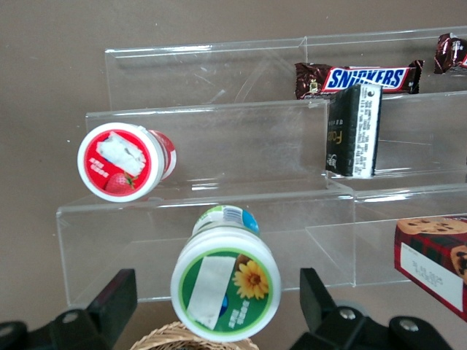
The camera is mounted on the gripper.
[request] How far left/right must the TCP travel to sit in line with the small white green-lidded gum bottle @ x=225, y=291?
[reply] Right 5 mm.
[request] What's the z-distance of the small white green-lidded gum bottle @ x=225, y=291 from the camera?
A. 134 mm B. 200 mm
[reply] A
